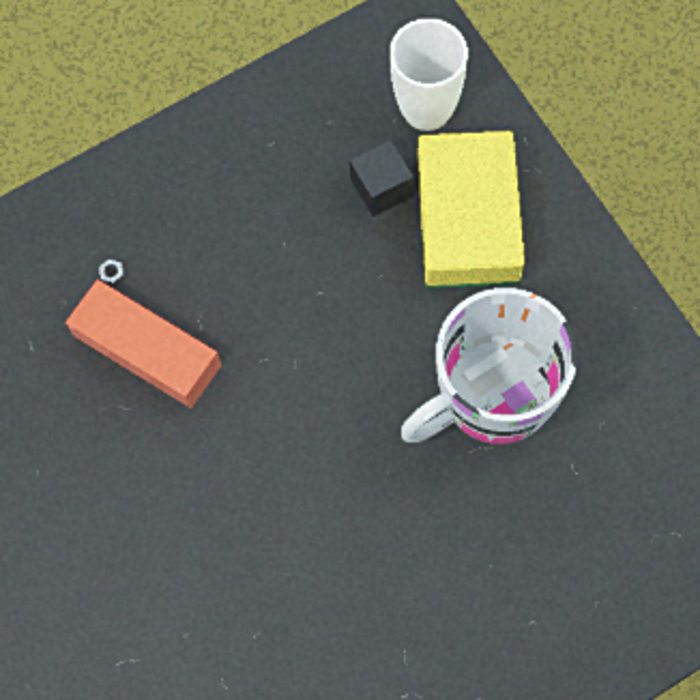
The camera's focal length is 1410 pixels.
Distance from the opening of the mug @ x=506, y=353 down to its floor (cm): 7.8cm
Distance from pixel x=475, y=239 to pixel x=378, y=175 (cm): 8.7cm
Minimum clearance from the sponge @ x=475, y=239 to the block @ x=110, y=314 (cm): 16.0cm
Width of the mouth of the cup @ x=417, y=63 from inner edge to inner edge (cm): 5.1cm
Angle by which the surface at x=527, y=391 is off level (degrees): 0 deg
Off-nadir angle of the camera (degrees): 20 deg
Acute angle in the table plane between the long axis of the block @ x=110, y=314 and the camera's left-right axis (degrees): 33 deg
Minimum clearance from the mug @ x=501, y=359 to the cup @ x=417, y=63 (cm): 16.0cm
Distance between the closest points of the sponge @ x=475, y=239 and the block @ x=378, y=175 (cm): 0.5cm
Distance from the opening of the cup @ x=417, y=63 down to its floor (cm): 7.6cm
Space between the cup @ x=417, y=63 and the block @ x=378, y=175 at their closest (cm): 2.6cm
